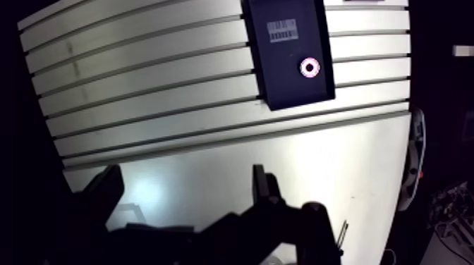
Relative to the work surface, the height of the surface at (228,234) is 40.3 cm.
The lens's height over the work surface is 47.7 cm.
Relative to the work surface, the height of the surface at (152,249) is 40.8 cm.
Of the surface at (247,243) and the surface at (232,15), the surface at (232,15) is lower.
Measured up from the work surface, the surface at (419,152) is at 2.1 cm.
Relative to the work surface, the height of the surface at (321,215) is 38.9 cm.
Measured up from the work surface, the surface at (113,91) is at 0.0 cm.
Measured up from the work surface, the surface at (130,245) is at 40.7 cm.
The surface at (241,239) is 40.4 cm above the work surface.
